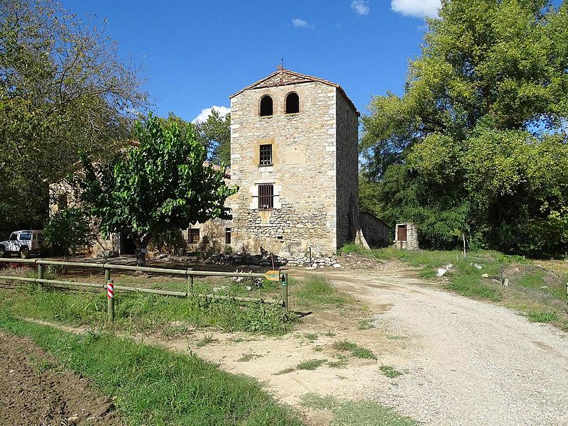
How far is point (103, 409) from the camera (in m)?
4.516
